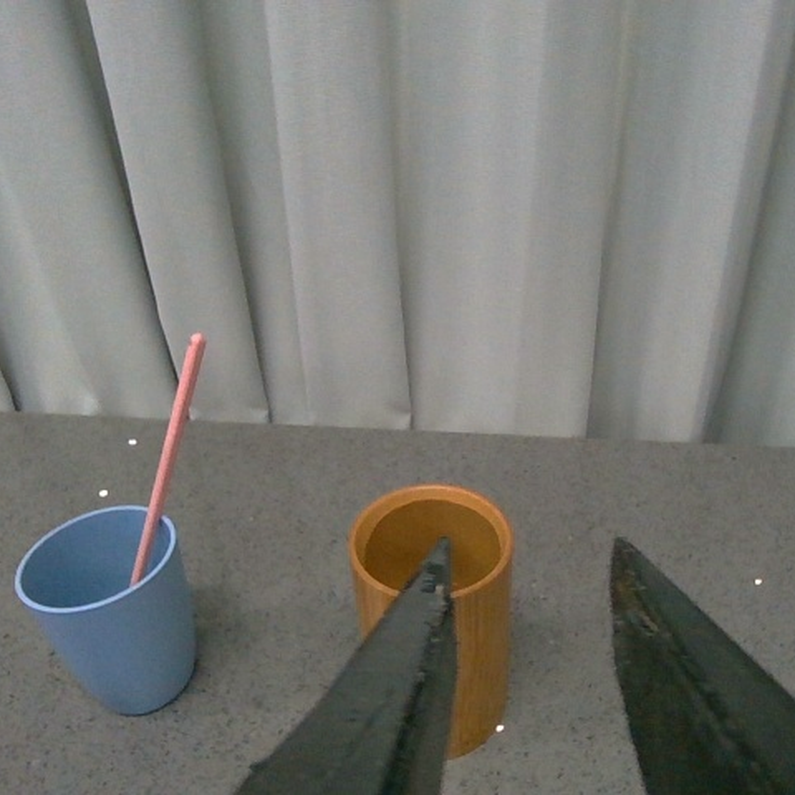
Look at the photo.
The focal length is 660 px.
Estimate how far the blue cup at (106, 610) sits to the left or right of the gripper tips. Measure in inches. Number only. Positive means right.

-7.4

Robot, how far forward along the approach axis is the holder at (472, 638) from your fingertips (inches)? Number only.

5.6

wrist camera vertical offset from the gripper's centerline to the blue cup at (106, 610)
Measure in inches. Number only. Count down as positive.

7.3

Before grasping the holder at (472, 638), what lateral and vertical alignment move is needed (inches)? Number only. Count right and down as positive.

(-0.1, 7.3)

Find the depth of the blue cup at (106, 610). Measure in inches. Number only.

13.1

